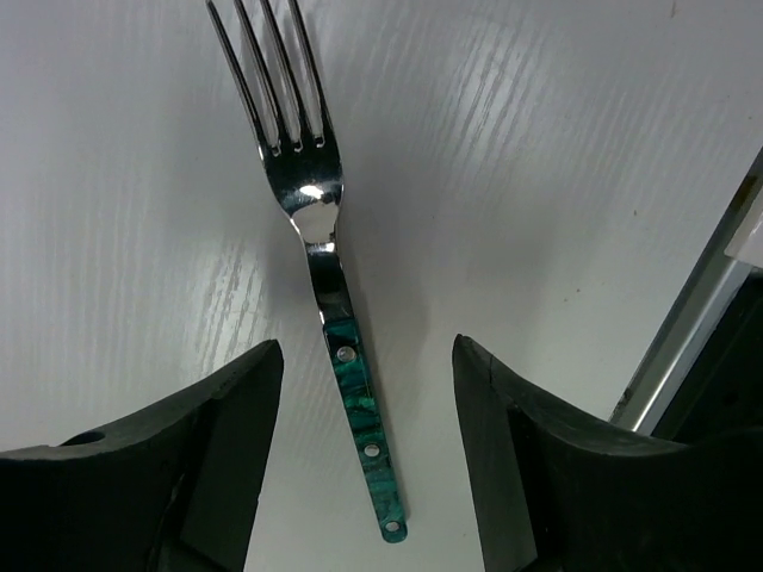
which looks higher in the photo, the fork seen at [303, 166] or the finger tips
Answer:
The fork seen at [303, 166].
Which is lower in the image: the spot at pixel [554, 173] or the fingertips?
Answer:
The fingertips.
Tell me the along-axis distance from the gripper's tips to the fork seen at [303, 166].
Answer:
42 millimetres.
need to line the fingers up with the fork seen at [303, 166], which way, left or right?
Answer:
Left.
